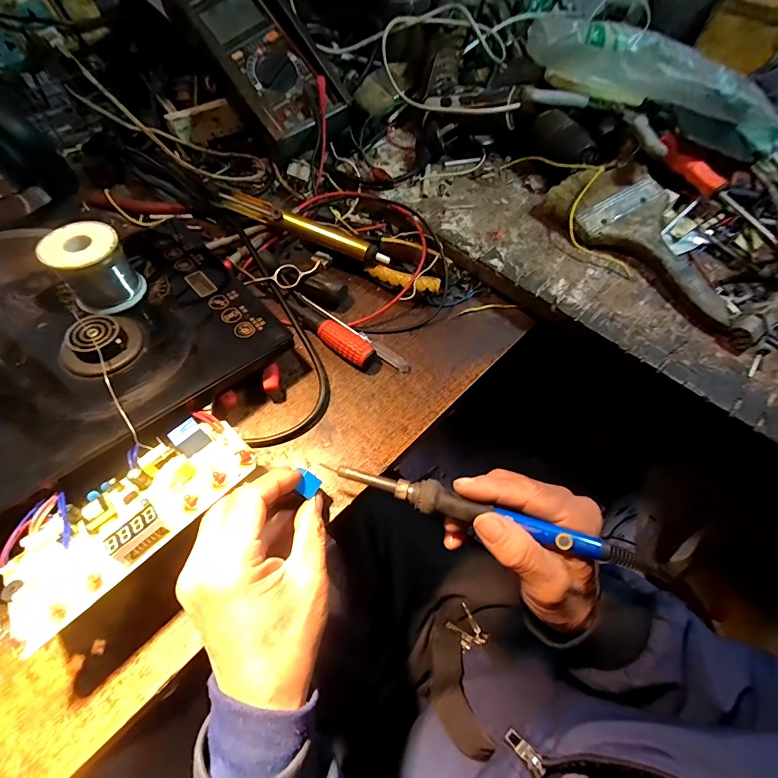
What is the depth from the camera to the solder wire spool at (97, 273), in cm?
30.6
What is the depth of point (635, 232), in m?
0.352
